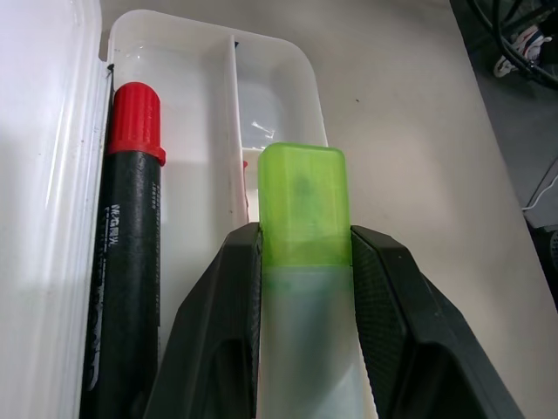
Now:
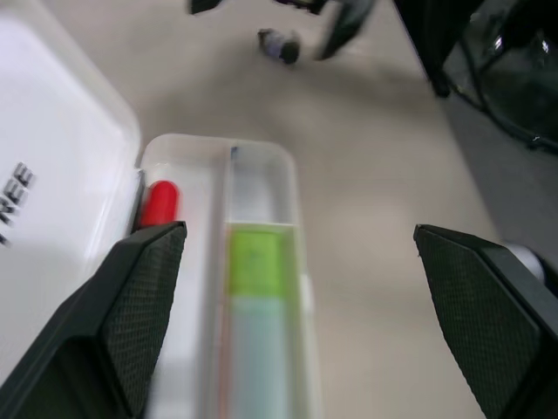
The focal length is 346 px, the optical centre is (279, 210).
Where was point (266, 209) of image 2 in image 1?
[278, 131]
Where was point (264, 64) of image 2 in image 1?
out of view
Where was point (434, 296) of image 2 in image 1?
on the gripper
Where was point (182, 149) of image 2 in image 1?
[163, 36]
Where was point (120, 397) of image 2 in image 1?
on the gripper
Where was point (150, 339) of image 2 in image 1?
on the gripper
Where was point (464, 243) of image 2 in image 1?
on the gripper
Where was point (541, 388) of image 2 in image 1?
on the gripper
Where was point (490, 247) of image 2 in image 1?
on the gripper
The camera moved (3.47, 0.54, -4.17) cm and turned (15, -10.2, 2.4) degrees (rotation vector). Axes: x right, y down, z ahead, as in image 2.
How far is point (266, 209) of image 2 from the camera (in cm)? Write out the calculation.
Match in image 1: (278, 131)
Lens distortion: small
Corrected for the turn = (278, 131) rotated by (-15, 10.2, -2.4) degrees = (338, 221)
Shift in x = 338 − 266 = 72 px
Pixels from centre = 338 − 279 = 59 px
Depth = (focal length × move right − pixels from centre × move ahead) ÷ shift = (346 × 3.47 − 59 × (-4.17)) ÷ 72 = (1200.62 − (-246.03)) ÷ 72 = 1446.65 ÷ 72 = 20.1 cm
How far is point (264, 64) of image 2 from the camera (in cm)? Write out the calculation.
Match in image 1: out of view, so can't triangulate
Estimated depth ≈ 28.4 cm
